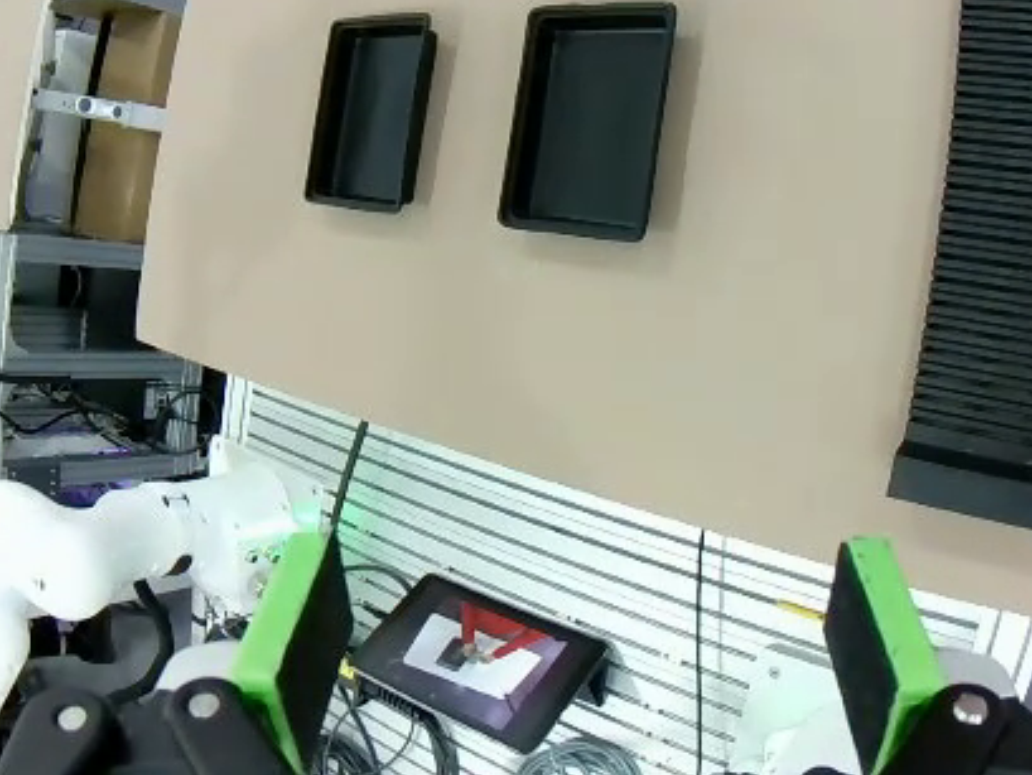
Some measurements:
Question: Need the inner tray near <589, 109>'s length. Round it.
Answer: 7 inches.

